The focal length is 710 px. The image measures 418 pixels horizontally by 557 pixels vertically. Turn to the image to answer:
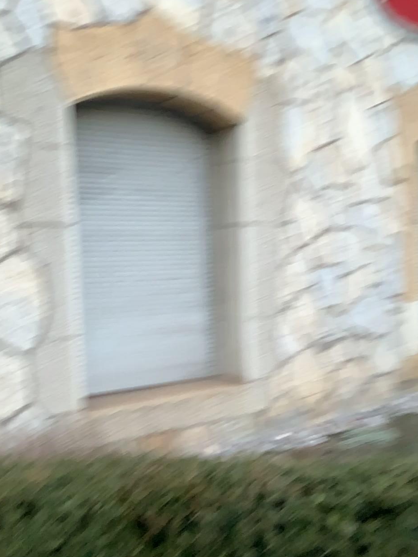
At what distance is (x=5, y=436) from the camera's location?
12.7 feet

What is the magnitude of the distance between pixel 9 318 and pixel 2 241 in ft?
1.42

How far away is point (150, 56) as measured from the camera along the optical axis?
459cm

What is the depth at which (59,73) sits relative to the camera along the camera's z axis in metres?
4.19

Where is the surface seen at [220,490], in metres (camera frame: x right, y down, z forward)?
(0.03, 0.54, 1.81)

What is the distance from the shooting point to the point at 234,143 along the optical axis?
5.03 m

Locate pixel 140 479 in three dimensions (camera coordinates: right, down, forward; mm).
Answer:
(-184, 539, 1885)

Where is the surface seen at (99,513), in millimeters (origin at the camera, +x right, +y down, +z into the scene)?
(-263, 566, 1691)

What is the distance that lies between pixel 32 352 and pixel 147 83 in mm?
1853

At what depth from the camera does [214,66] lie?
4.93 metres

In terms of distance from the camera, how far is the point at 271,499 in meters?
1.77

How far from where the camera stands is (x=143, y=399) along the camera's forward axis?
4811 millimetres

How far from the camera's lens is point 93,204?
15.4 ft

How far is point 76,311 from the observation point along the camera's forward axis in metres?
4.62
